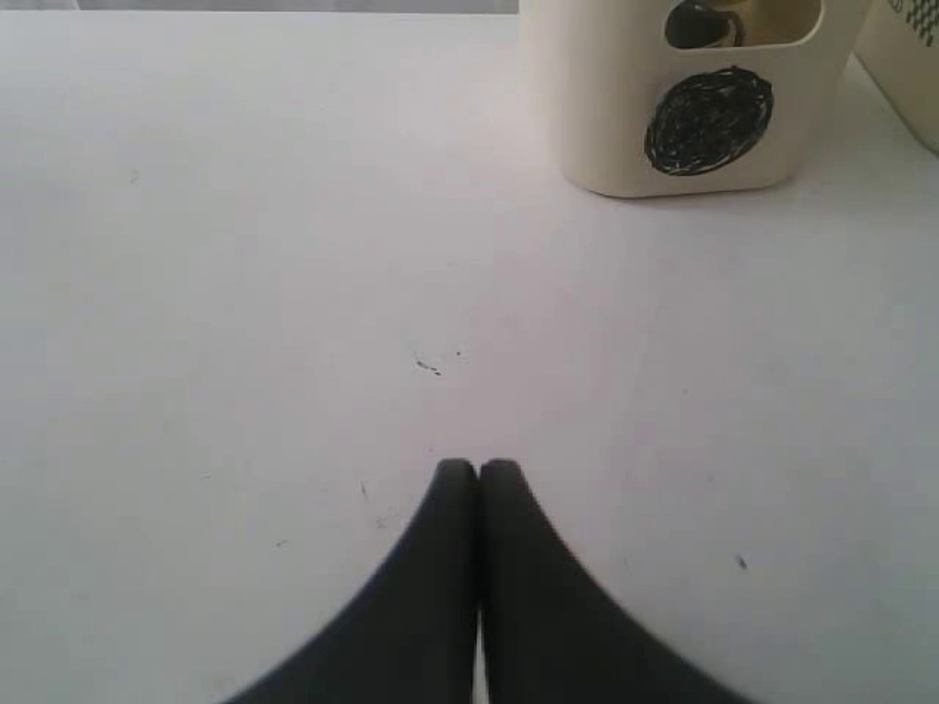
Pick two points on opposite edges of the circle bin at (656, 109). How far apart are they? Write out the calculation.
True size ≈ 15.2 cm
Opposite edges: (536, 99), (826, 99)
Apparent size = 826 - 536 = 290 px
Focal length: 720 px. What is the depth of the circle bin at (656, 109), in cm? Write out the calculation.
Depth = focal length · true size / apparent size = 720 · 15.2 / 290 = 37.7 cm
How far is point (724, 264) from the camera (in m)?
0.368
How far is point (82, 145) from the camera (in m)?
0.468
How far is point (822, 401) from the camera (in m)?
0.299
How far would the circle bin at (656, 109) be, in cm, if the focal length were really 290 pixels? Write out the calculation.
Depth = focal length · true size / apparent size = 290 · 15.2 / 290 = 15.2 cm
